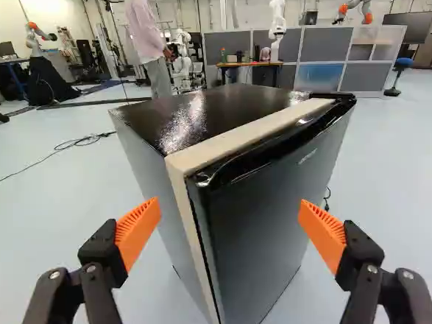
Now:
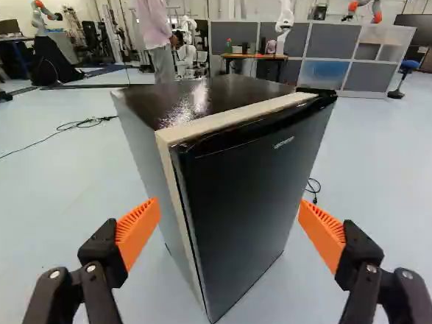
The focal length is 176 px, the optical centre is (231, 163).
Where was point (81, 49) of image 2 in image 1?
[76, 67]
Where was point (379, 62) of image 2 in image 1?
[373, 62]
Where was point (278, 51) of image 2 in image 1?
[273, 58]
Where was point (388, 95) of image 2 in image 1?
[385, 93]
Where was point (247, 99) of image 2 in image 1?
[259, 110]
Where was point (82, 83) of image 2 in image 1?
[79, 101]
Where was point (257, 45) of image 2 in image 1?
[251, 53]
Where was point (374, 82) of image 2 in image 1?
[369, 82]
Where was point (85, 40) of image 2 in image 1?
[79, 58]
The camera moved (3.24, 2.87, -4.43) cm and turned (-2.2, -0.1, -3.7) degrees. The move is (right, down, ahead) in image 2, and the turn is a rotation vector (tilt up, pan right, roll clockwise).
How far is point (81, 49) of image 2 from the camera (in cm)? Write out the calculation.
Match in image 1: (76, 67)
Lens distortion: too large to triangulate
Depth ≈ 598.2 cm
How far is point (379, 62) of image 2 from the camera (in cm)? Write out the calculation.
Match in image 1: (373, 62)
Lens distortion: small
With the camera's turn undone = (373, 62) rotated by (2.2, 0.1, 3.7) degrees = (383, 62)
Disparity in x = 383 - 379 = 4 px, too small to triangulate
Depth ≈ 311.0 cm
